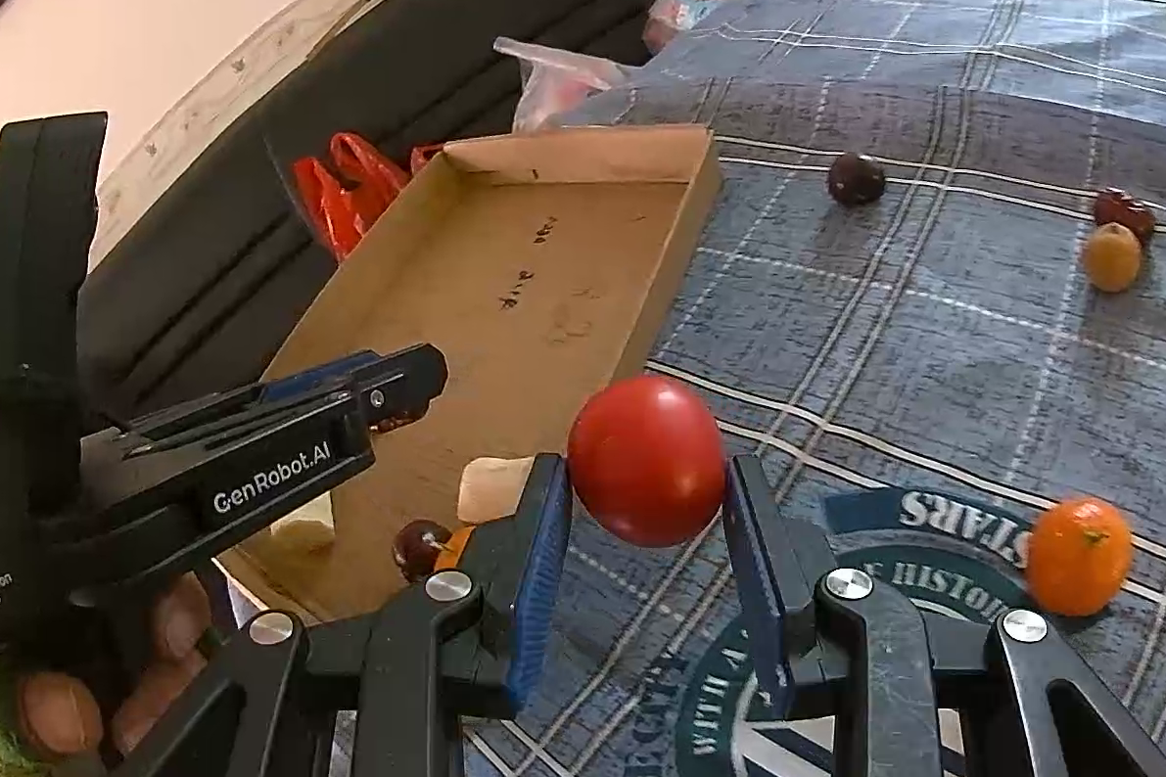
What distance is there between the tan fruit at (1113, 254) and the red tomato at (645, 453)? As the crow flies, the tan fruit at (1113, 254) to the red tomato at (645, 453) is 20.1 centimeters.
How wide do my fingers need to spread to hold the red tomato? The physical width of the red tomato comes out to 2.9 centimeters.
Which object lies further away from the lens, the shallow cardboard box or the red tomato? Measured from the camera, the farther of the shallow cardboard box and the red tomato is the shallow cardboard box.
